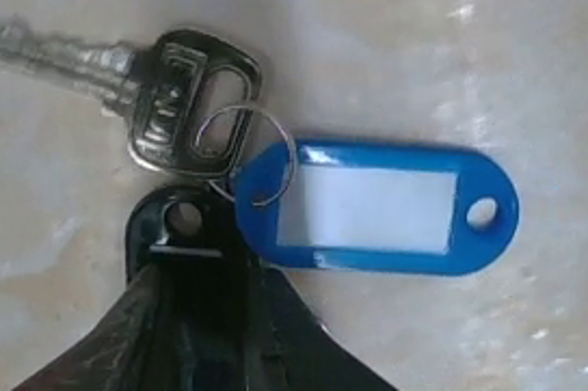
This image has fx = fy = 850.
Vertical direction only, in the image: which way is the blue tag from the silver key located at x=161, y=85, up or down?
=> Down
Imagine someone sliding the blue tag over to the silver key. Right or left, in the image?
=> Left
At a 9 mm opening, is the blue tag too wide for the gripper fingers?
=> Yes
